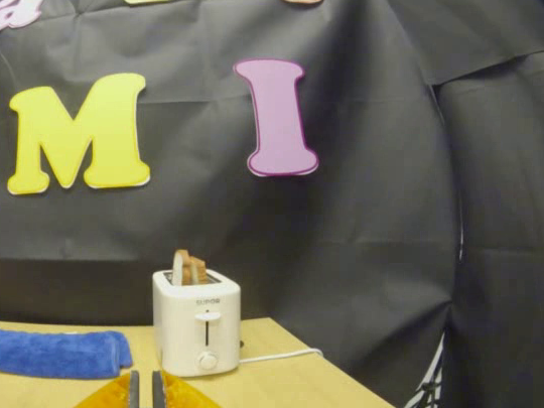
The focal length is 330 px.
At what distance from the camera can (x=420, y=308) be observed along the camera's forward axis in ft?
2.352

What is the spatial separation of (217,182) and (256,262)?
0.710 feet

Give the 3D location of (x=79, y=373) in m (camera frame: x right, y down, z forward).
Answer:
(-0.290, 0.310, 0.401)

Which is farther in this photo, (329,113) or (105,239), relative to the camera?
(329,113)

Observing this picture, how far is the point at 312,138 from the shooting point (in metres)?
0.739

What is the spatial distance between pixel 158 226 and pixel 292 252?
0.306 metres

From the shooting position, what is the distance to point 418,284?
2.403 feet

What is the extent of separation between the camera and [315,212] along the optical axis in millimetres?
744

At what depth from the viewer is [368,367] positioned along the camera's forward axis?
700mm

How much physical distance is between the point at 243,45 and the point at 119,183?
49.4 cm

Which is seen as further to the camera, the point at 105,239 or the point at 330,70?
the point at 330,70

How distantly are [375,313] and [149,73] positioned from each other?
82.1cm

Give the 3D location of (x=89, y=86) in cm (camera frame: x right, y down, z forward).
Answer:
(-40.9, -35.0, 68.7)

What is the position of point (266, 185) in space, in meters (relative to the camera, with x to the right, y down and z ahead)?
(-0.010, -0.045, 0.731)

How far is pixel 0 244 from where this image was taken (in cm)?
59.2

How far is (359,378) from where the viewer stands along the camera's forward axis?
27.47 inches

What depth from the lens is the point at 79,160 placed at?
66.5 centimetres

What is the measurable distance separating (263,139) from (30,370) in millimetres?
687

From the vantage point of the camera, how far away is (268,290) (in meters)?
0.754

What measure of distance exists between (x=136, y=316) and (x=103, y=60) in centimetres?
73.6
